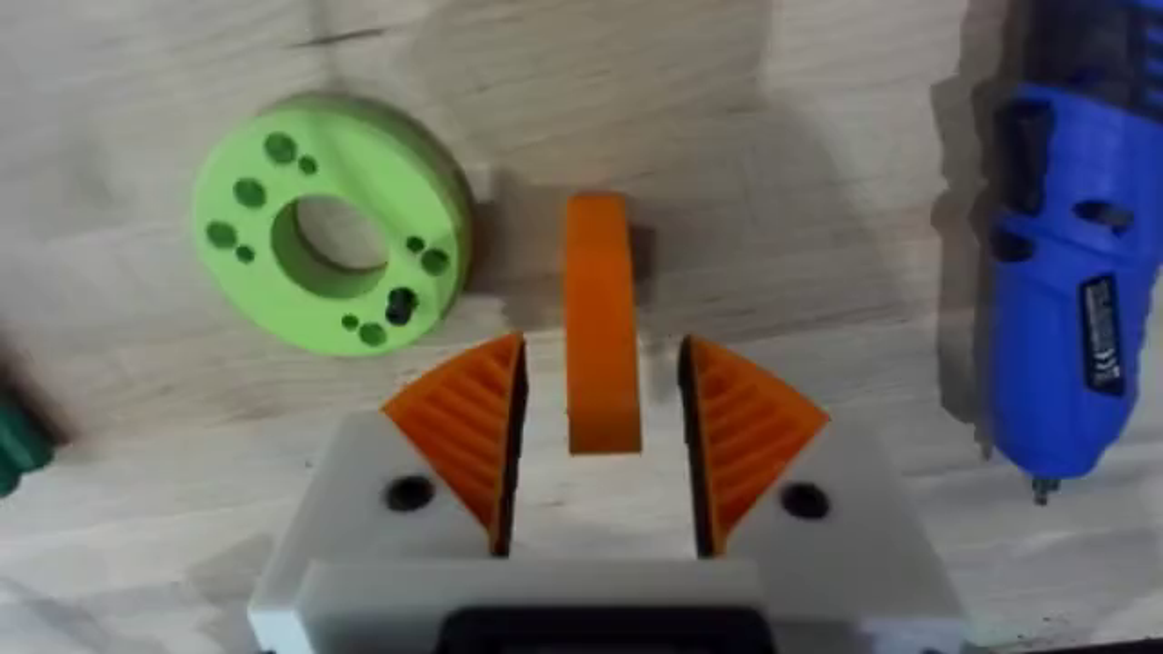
### Can I get the width of the lime-green disc? No need to be exact. Write numbers in words.
Nine centimetres

### Between the blue screwdriver at column 1076, row 238 and the lime-green disc at column 333, row 148, how far is it? No need to be exact. Write numbers in words.
Twenty-three centimetres

### So how far away from us is the lime-green disc in this picture? No need to be exact. Write numbers in words.
Twenty centimetres

